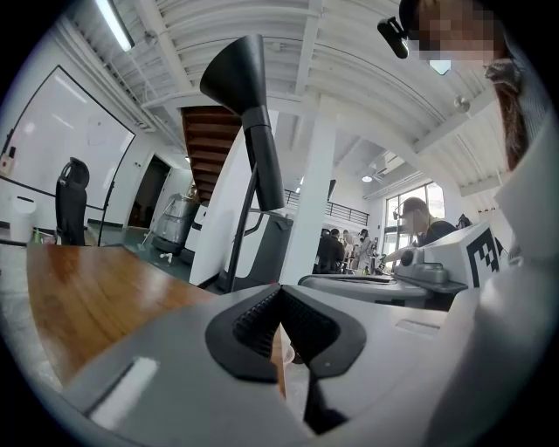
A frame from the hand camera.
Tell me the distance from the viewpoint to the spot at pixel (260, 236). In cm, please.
That's 144.8 cm.

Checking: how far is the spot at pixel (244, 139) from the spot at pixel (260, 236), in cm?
Straight line: 117.7 cm.

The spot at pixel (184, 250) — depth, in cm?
It's roughly 179.3 cm from the lens.

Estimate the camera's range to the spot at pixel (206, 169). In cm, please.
Close to 248.7 cm.

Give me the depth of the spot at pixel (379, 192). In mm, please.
I'd say 6440 mm.

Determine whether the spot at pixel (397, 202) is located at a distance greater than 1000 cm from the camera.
no

